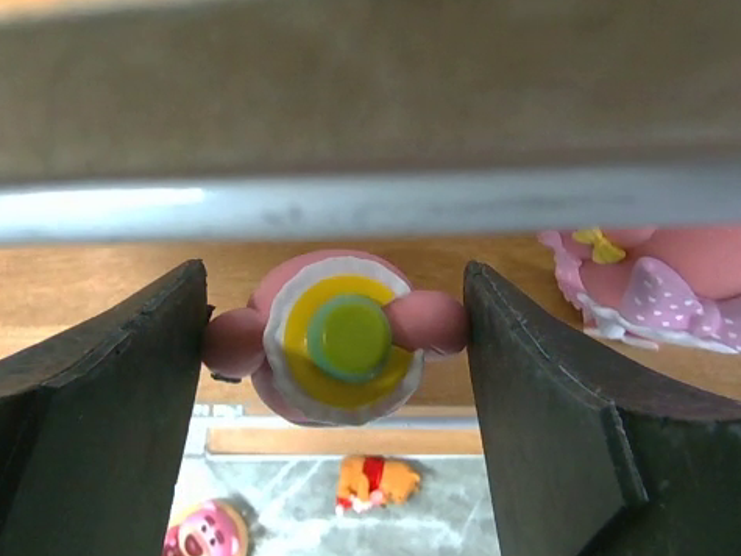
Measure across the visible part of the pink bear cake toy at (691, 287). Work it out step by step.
Actual size ≈ 2.3 cm
Opposite edges: (690, 229), (693, 346)
Size in the image = √((693 - 690)² + (346 - 229)²) = 117 px
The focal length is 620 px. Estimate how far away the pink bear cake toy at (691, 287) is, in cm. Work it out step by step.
Depth = focal length · actual size / size in the image = 620 · 2.3 / 117 = 12.2 cm
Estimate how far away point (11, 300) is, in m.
0.20
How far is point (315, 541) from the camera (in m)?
0.38
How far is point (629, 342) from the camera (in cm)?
16.0
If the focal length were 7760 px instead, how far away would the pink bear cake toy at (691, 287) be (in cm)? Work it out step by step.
Depth = focal length · actual size / size in the image = 7760 · 2.3 / 117 = 152.5 cm
